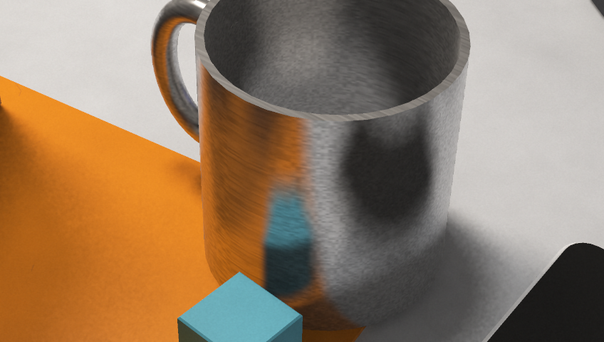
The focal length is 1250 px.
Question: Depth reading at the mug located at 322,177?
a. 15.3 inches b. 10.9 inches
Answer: a

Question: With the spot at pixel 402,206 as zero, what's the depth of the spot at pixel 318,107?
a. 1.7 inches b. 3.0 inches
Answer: b

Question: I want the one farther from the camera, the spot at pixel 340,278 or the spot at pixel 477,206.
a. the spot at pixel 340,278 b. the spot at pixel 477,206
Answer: b

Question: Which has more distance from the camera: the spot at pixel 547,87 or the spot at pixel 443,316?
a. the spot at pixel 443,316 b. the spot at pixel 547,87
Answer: b

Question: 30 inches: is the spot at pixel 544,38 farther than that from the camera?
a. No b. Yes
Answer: a

